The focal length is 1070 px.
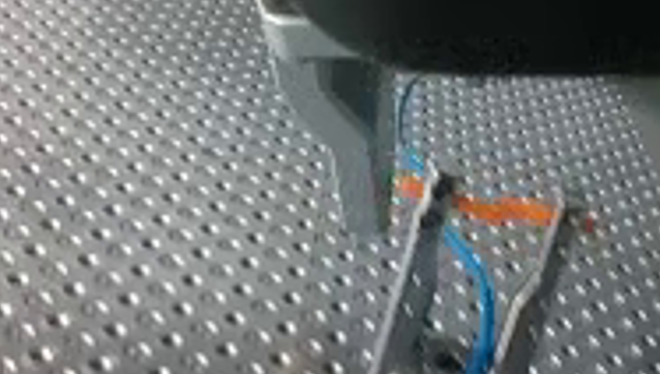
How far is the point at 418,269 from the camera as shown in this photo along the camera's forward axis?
21.0cm

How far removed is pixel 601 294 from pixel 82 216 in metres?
0.235

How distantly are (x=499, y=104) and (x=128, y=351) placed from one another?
34.7 cm

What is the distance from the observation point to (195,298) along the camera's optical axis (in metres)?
0.437

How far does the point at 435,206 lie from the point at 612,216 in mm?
394

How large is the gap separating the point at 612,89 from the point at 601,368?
34.5 cm

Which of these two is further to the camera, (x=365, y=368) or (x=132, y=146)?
(x=132, y=146)

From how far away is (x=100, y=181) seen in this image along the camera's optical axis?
0.500m

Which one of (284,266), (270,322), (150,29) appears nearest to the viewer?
(270,322)

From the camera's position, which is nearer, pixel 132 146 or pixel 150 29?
pixel 132 146

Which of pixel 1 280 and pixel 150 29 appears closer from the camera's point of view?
pixel 1 280

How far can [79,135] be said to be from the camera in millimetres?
533

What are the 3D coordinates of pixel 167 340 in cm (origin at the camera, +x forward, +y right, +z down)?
(41.4, -5.9, 5.7)

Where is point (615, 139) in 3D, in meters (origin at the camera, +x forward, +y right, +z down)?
(0.670, 0.182, -0.030)

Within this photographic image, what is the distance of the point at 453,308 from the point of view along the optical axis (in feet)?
1.527

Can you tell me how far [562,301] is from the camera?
1.603ft

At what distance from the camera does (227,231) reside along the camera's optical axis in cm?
48.4

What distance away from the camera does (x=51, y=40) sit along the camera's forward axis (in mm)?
620

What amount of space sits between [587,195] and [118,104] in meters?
0.255

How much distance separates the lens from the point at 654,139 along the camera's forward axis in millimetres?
684

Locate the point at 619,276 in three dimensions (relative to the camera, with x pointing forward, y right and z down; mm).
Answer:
(517, 142, 45)

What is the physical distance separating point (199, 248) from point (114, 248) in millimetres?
34

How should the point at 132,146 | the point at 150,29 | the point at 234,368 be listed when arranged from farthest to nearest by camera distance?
the point at 150,29
the point at 132,146
the point at 234,368
